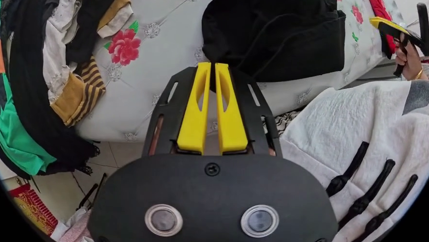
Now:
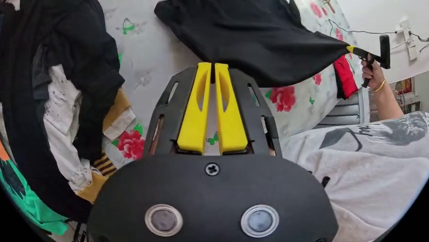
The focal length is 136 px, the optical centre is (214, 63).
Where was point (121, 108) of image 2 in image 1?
[120, 5]
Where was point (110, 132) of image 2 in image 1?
[104, 30]
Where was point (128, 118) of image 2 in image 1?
[126, 13]
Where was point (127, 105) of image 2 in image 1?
[126, 1]
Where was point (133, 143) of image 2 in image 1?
[125, 43]
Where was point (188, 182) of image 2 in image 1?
on the gripper
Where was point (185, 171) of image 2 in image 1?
on the gripper
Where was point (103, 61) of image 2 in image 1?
out of view
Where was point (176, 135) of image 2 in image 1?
on the gripper
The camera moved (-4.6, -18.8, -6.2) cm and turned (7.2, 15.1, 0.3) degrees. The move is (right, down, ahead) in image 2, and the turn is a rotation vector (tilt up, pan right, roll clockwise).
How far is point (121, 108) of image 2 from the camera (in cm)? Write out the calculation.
Match in image 1: (120, 5)
Lens distortion: too large to triangulate
Depth by eye ≈ 23.9 cm
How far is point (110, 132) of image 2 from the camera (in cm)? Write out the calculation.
Match in image 1: (104, 30)
Lens distortion: too large to triangulate
Depth by eye ≈ 21.6 cm
